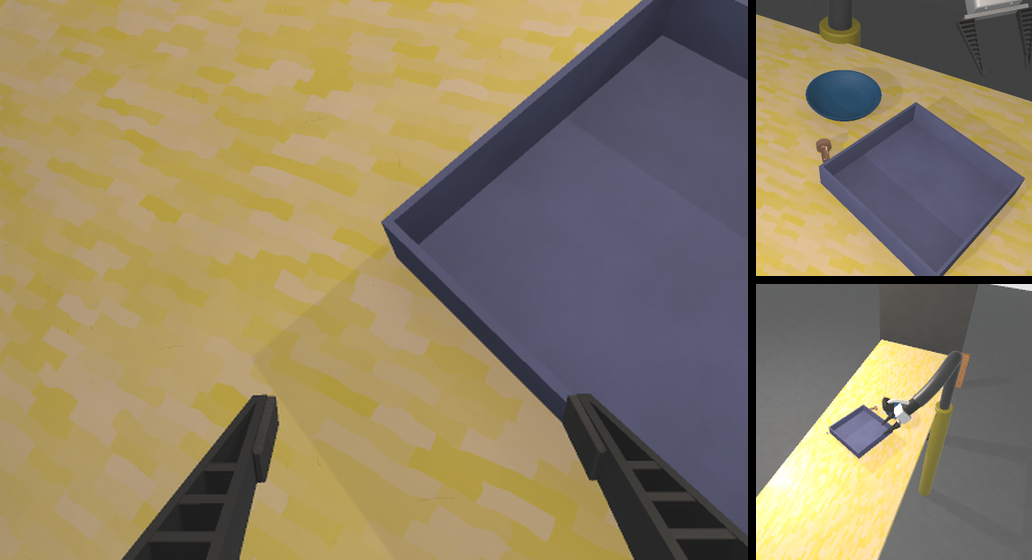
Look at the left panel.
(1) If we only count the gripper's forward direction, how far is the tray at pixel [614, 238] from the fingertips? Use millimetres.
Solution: roughly 158 millimetres
